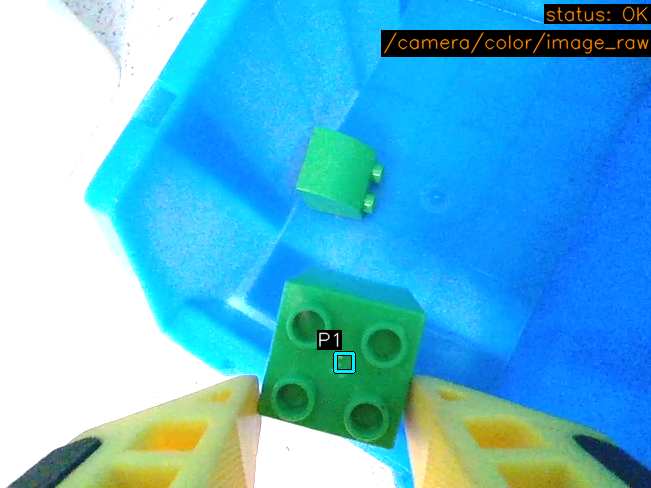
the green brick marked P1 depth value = 3.4 in.
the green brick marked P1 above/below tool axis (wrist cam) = 0.5 in up.
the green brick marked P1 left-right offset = 0.1 in to the right.
